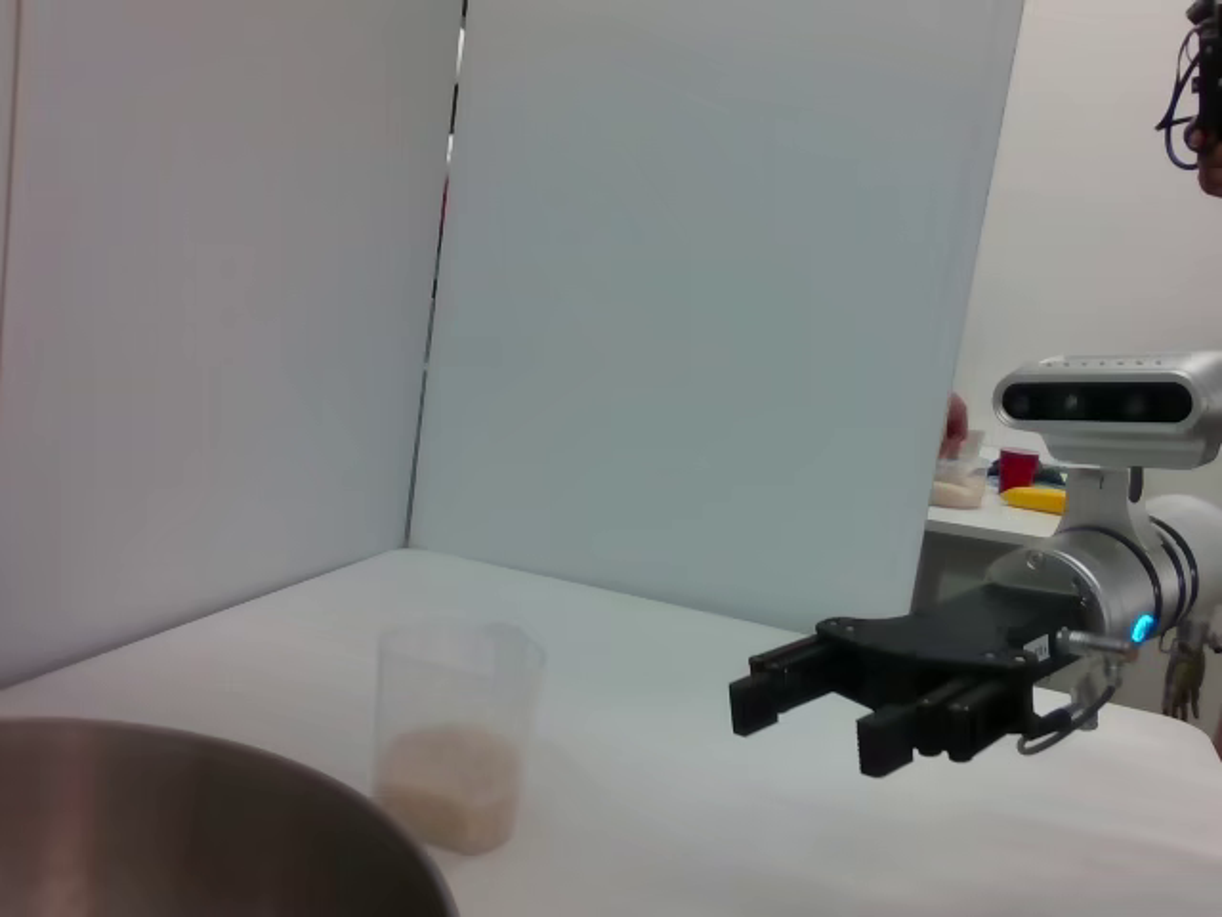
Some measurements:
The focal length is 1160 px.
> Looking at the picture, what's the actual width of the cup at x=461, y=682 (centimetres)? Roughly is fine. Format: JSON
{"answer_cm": 6}
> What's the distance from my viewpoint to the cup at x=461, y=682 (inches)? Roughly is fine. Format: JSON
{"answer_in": 18}
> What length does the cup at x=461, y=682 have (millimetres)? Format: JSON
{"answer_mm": 99}
